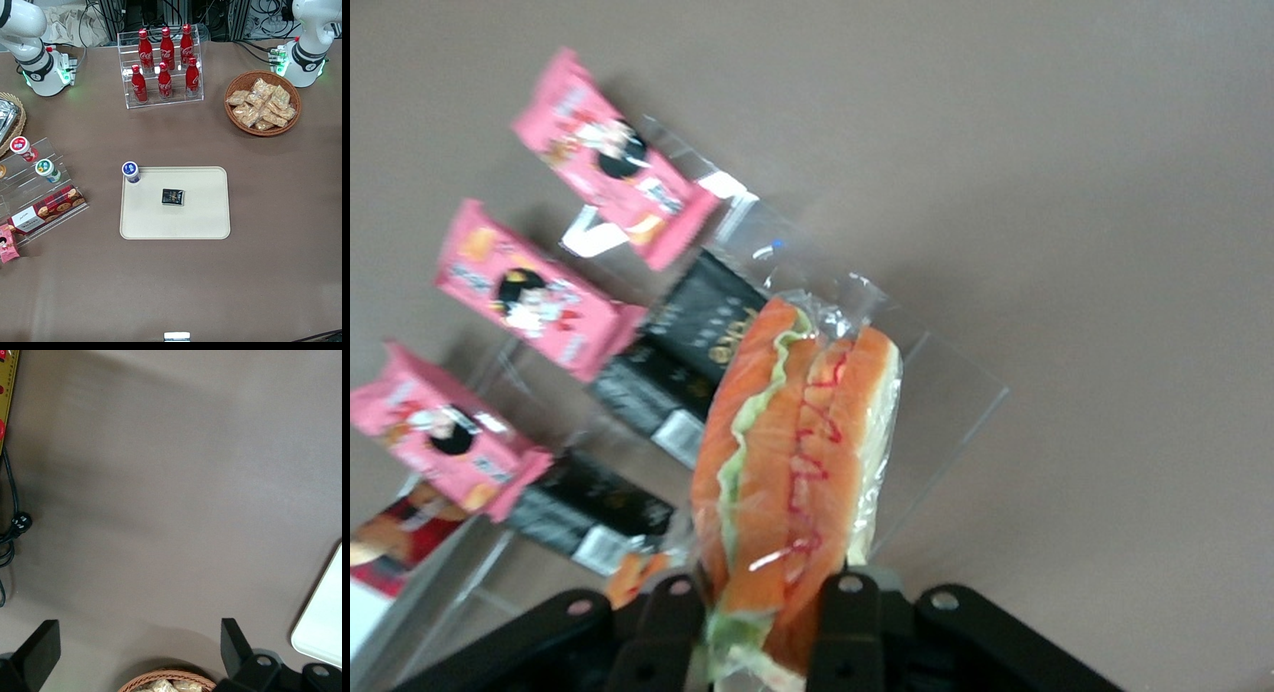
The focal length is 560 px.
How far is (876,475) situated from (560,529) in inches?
7.84

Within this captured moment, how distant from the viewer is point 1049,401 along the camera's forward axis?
41.5 centimetres

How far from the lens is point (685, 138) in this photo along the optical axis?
0.372 m

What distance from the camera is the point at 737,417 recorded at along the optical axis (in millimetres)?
136

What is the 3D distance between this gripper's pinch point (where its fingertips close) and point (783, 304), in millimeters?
66

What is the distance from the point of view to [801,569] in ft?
0.376

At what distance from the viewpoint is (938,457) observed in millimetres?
420

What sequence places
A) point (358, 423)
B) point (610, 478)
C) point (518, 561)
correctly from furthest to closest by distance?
point (518, 561)
point (358, 423)
point (610, 478)

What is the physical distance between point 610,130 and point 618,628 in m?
0.279

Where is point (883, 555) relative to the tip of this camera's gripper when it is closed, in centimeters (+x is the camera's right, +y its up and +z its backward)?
(6.1, -11.1, -28.0)

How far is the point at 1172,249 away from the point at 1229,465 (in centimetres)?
17.9

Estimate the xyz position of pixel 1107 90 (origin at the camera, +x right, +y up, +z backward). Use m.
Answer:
(0.197, 0.175, -0.376)

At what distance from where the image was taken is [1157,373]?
0.414m

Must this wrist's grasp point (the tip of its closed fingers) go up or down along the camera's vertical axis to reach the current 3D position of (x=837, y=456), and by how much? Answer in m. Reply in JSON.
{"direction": "up", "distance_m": 0.028}

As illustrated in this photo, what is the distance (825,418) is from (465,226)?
0.291 meters

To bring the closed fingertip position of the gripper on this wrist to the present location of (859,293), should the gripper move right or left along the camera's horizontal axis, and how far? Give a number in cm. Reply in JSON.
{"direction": "right", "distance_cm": 3.9}

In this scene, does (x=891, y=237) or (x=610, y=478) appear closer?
(x=610, y=478)

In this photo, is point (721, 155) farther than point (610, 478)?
Yes

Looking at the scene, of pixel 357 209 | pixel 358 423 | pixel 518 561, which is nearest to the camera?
pixel 358 423

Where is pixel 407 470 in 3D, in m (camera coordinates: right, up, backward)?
(-0.305, -0.092, -0.408)

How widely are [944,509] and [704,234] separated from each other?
273mm

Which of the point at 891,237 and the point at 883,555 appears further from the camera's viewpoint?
the point at 883,555

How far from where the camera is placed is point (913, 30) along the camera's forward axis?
0.365m

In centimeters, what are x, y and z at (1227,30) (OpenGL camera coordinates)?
(27.5, 21.3, -37.1)

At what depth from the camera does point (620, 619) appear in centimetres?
10.5

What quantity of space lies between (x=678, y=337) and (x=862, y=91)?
0.216 m

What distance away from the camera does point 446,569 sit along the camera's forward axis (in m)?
0.417
